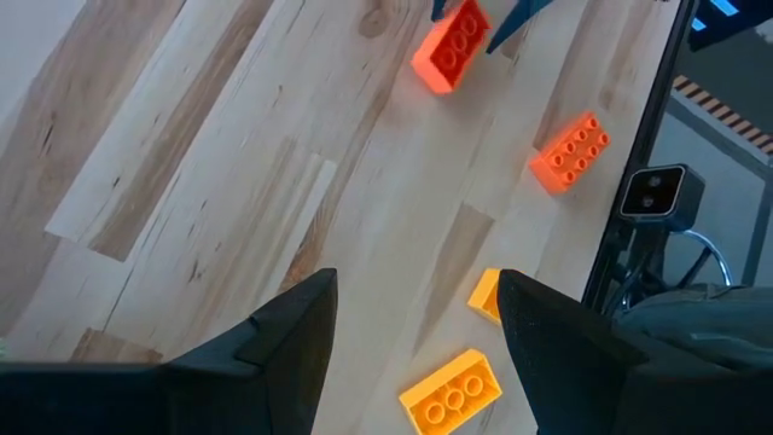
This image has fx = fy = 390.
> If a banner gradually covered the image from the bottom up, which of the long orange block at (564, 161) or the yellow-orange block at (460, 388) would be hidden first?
The yellow-orange block.
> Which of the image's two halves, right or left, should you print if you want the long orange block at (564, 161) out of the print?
Left.
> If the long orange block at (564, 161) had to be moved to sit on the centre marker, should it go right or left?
Left.
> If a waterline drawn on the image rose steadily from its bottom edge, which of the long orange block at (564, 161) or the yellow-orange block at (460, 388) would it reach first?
The yellow-orange block.
